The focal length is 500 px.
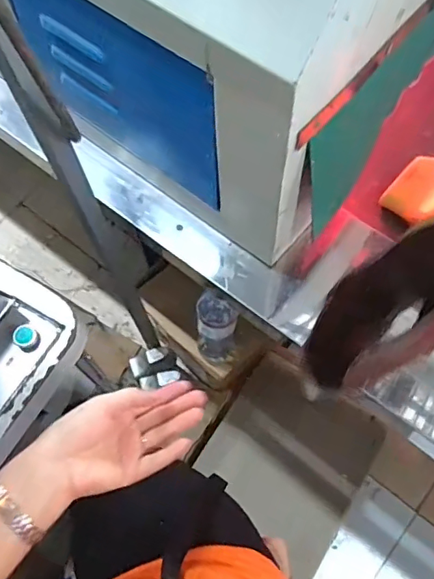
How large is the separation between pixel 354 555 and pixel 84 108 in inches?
48.00

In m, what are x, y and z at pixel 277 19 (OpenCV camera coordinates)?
(0.053, -0.236, 0.457)

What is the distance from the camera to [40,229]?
175.6 centimetres

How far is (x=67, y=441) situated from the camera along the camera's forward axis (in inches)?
15.33

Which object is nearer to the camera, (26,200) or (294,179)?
(294,179)

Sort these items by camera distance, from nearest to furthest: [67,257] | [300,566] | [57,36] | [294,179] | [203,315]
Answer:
1. [294,179]
2. [57,36]
3. [203,315]
4. [300,566]
5. [67,257]

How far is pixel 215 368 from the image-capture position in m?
1.20

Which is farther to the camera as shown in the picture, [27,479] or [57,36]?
[57,36]

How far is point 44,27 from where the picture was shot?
696 millimetres

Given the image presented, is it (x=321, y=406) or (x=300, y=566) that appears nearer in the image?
(x=300, y=566)

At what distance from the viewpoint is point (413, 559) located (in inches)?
49.59

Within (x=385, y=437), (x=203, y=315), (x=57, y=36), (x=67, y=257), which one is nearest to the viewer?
(x=57, y=36)

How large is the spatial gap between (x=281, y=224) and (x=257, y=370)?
81.9 cm

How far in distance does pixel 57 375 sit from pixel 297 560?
37.31 inches

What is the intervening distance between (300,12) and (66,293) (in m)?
1.31

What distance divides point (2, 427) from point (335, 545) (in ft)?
3.38

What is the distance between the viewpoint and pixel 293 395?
136.9 cm

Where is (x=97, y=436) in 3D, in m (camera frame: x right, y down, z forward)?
(-0.100, 0.123, 0.405)

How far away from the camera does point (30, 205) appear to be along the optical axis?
1721mm

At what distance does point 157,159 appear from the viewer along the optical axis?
840mm

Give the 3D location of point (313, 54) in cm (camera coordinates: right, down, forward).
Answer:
(8.3, -20.3, 44.8)

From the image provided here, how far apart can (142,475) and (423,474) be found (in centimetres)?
115.8

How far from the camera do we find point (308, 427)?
1.37 metres
